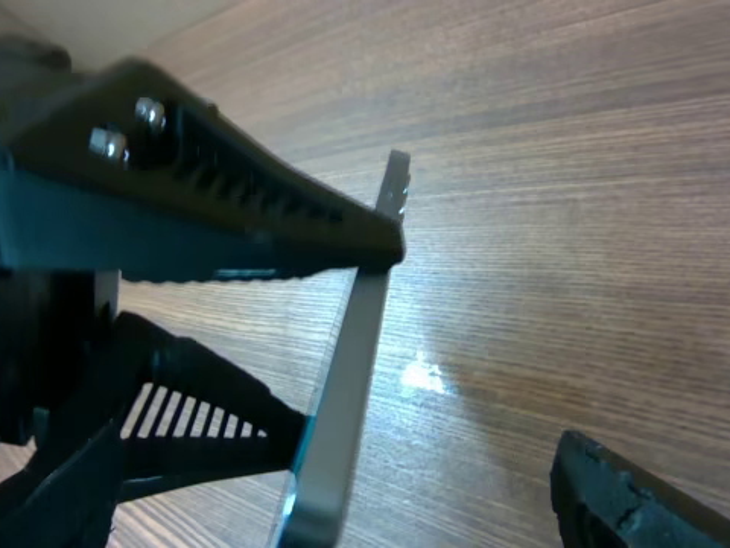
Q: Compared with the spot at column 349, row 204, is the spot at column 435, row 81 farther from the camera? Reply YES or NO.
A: YES.
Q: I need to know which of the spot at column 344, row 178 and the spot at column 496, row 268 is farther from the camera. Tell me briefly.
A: Farther: the spot at column 344, row 178
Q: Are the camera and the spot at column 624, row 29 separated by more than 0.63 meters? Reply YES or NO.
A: NO.
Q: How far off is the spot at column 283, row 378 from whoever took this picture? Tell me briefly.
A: Roughly 0.31 meters.
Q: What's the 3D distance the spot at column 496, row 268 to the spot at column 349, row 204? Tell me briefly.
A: About 0.16 meters.
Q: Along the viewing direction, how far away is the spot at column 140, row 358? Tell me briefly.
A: Roughly 0.15 meters.
